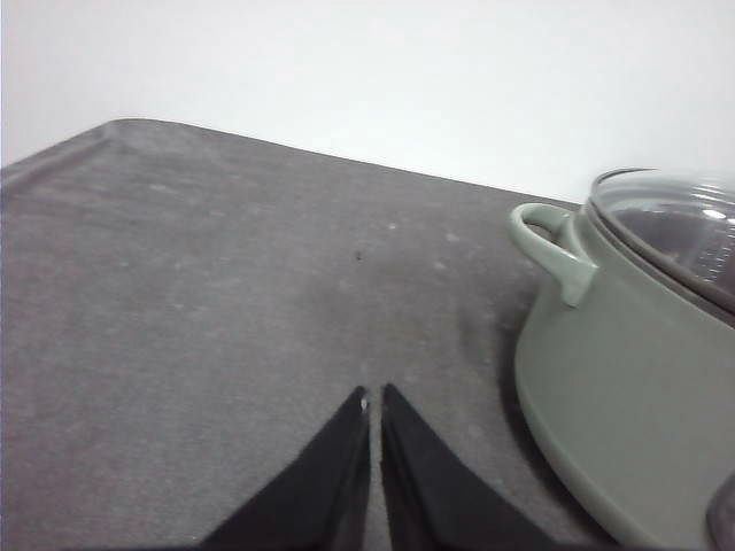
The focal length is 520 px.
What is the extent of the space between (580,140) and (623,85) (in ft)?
0.27

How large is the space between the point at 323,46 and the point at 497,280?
389 millimetres

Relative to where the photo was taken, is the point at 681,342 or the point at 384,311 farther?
the point at 384,311

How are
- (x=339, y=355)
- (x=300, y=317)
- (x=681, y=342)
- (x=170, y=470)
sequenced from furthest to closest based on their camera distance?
(x=300, y=317)
(x=339, y=355)
(x=170, y=470)
(x=681, y=342)

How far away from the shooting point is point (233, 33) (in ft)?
2.17

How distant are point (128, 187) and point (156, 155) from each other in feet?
0.34

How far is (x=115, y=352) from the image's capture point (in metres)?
0.31

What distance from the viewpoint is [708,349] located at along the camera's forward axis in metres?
0.20

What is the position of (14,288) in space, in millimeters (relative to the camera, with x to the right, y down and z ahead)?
(-242, 9, 345)

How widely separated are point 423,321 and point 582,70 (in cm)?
45.6

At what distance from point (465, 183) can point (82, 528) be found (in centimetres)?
61.8

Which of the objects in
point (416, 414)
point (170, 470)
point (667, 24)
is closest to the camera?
point (416, 414)

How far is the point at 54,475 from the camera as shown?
9.32 inches

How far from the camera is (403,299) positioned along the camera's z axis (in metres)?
0.43

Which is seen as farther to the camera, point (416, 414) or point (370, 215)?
point (370, 215)

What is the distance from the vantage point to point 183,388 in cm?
29.7

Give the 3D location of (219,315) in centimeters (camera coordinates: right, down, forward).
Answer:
(-11.3, 2.8, 36.3)

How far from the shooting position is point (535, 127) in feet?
2.32

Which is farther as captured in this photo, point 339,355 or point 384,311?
point 384,311

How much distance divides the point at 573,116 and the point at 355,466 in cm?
71.1

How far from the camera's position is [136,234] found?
43.6 cm

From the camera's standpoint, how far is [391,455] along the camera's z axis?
91 millimetres

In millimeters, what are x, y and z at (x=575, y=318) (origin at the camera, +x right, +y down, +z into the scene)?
(95, 22, 256)
